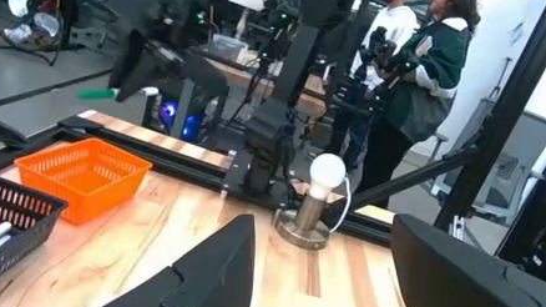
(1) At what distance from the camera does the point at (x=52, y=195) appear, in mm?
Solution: ~479 mm
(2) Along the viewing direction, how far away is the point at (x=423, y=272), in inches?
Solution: ~3.4 in
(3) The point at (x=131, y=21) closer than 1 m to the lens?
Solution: yes
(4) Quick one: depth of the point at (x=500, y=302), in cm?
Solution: ~6.0 cm
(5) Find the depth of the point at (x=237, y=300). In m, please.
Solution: ~0.084 m
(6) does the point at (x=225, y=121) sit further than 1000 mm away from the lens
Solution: yes
